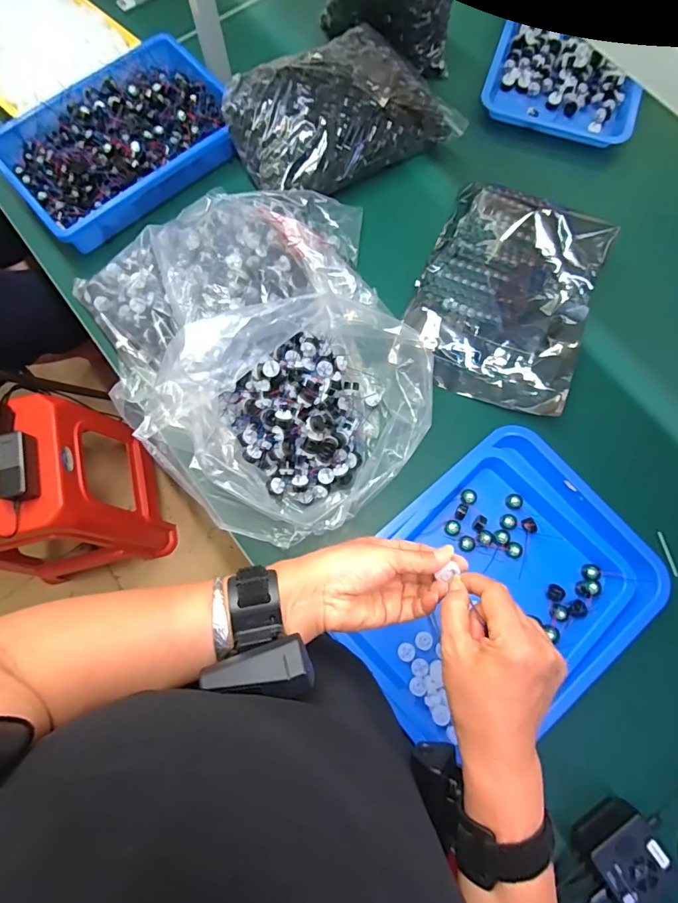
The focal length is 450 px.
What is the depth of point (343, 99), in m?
0.676
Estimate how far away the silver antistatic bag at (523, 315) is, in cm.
66.8
